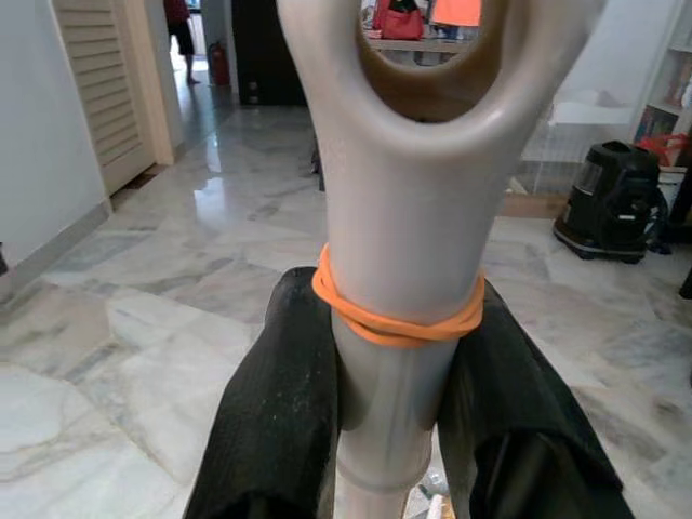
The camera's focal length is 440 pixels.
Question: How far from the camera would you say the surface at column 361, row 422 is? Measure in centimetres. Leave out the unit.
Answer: 7.9

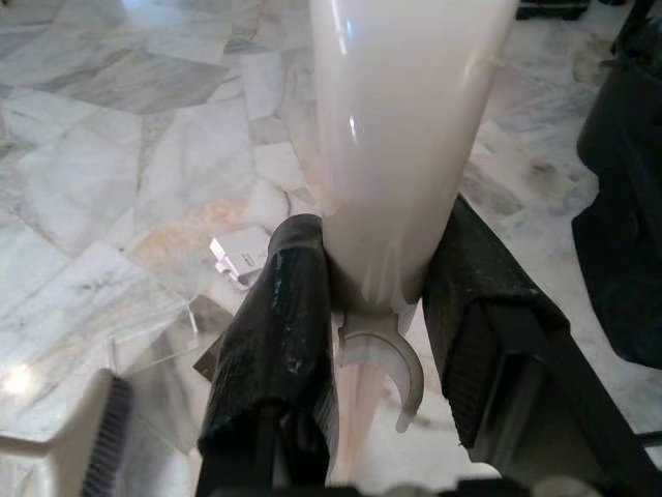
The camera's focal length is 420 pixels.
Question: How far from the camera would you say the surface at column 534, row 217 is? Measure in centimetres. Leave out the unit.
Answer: 98.7

